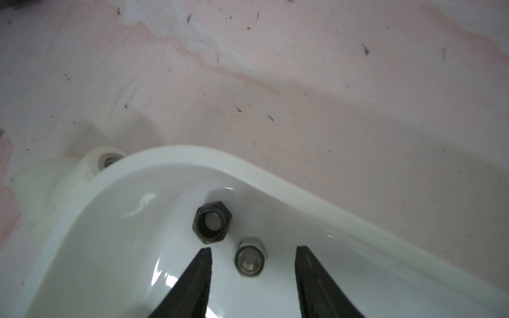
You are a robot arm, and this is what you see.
Question: Please say distance from gripper finger tip until the black nut near (213, 217). Round it.
Answer: 0.03 m.

